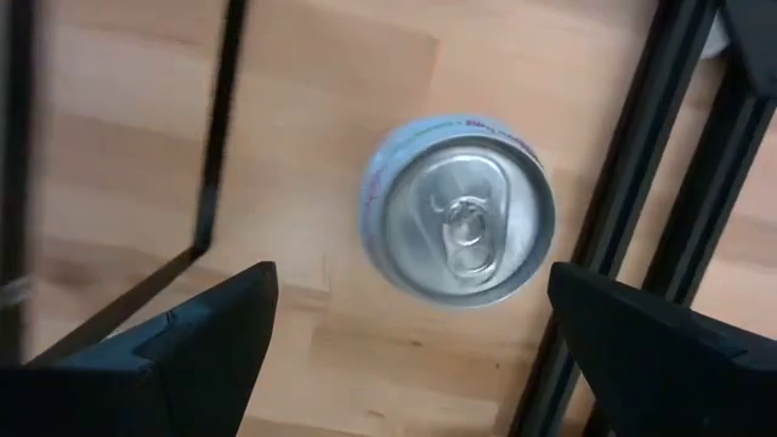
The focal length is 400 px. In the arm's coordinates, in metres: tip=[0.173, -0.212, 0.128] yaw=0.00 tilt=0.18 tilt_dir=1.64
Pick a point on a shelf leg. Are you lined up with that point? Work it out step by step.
Shelf leg: at (214, 145)
Where the gripper would land: (420, 267)
Gap right in the picture ≈ -0.114 m
Gap up in the picture ≈ 0.037 m
Picture right, in the arm's axes = (cos(yaw), sin(yaw)) = (cos(0.00), sin(0.00)) = (1.000, 0.000)
Picture up, in the arm's axes = (-sin(yaw), cos(yaw)) = (0.000, 1.000)
Move = gap right × picture right + gap up × picture up = -0.114 × (1.000, 0.000) + 0.037 × (0.000, 1.000) = (-0.114, 0.037) m
Goal = tip + move = (0.173, -0.212) + (-0.114, 0.037) = (0.059, -0.175) m
Length of the move = √((-0.114)² + 0.037²) = 0.120 m
Lined up (within 0.02 m)? 0.120 ≥ 0.02, so no
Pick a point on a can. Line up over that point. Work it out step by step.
Can: at (459, 209)
Where the gripper would land: (420, 267)
Gap right in the picture ≈ 0.012 m
Gap up in the picture ≈ 0.018 m
Picture right, in the arm's axes = (cos(yaw), sin(yaw)) = (cos(0.00), sin(0.00)) = (1.000, 0.000)
Picture up, in the arm's axes = (-sin(yaw), cos(yaw)) = (0.000, 1.000)
Move = gap right × picture right + gap up × picture up = 0.012 × (1.000, 0.000) + 0.018 × (0.000, 1.000) = (0.012, 0.018) m
Goal = tip + move = (0.173, -0.212) + (0.012, 0.018) = (0.185, -0.194) m
Length of the move = √(0.012² + 0.018²) = 0.022 m
Already lined up (within 0.02 m)? 0.022 ≥ 0.02, so no
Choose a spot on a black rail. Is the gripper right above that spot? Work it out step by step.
Black rail: at (631, 219)
Where the gripper would land: (420, 267)
Gap right in the picture ≈ 0.137 m
Gap up in the picture ≈ -0.006 m (measured parallel to the ground, though from here the point appears above the landing spot)
Picture right, in the arm's axes = (cos(yaw), sin(yaw)) = (cos(0.00), sin(0.00)) = (1.000, 0.000)
Picture up, in the arm's axes = (-sin(yaw), cos(yaw)) = (0.000, 1.000)
Move = gap right × picture right + gap up × picture up = 0.137 × (1.000, 0.000) + (-0.006) × (0.000, 1.000) = (0.137, -0.006) m
Goal = tip + move = (0.173, -0.212) + (0.137, -0.006) = (0.310, -0.218) m
Length of the move = √(0.137² + (-0.006)²) = 0.137 m
Lined up (within 0.02 m)? 0.137 ≥ 0.02, so no
